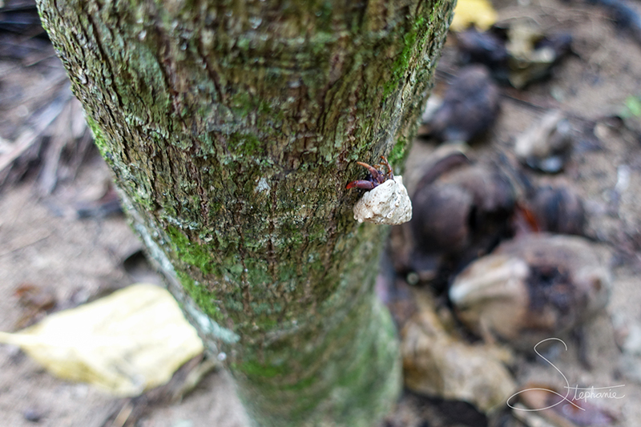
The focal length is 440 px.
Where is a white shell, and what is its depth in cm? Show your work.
Pixel: (385, 204)
Edge pixels: (354, 214), (409, 196)
Span in pixels = √((409 - 354)² + (214 - 196)²) = 58 px
Real span ≈ 2.3 cm
Depth = focal length × real span / span in pixels = 440 × 2.3 / 58 = 17.4 cm
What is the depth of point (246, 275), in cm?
20.8
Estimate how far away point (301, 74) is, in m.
0.147
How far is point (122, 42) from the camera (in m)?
0.146
